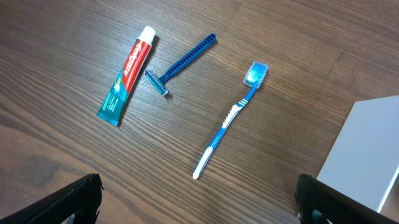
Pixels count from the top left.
How far is the toothpaste at [126, 75] beyond where the jaws currently end, along the gripper axis (cm)? Format: JSON
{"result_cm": 20.0}
Left of the end effector or right of it, where's the toothpaste at [126, 75]? Format: JSON
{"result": "left"}
